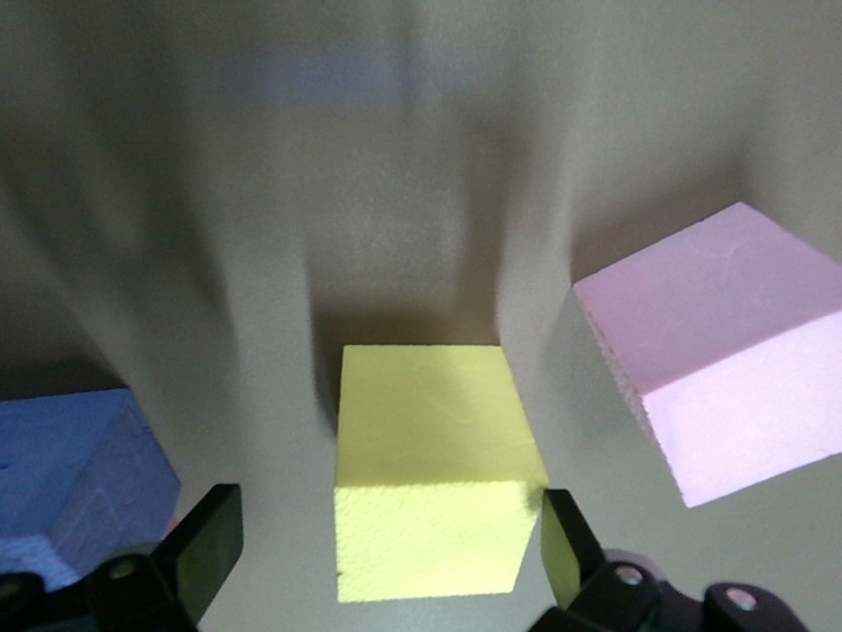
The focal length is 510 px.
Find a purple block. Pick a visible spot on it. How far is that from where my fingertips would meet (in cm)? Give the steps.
Where the fingertips would meet: pixel (393, 514), depth ≈ 16.4 cm
Purple block: pixel (717, 321), depth ≈ 13.9 cm
Forward = object depth − fingertip depth = 13.9 − 16.4 = -2.5 cm
Right of the fingertips ≈ 9.0 cm
Down from the fingertips ≈ -6.2 cm
Straight-line distance = √(forward² + right² + down²) = √((-2.5)² + 9.0² + (-6.2)²) = 11.2 cm
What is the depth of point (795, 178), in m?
0.166
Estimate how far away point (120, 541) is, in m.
0.172
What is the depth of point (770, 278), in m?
0.141
